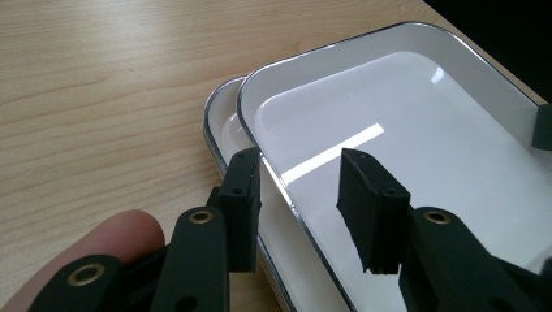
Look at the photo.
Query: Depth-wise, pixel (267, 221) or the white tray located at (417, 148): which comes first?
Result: pixel (267, 221)
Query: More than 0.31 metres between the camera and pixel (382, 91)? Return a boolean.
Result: false
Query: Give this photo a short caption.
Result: Black gripper over stacked white trays
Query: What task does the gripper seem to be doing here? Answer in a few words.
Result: Probably picking up or stacking a tray
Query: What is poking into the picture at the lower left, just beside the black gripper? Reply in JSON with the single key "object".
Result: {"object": "human finger or thumb"}
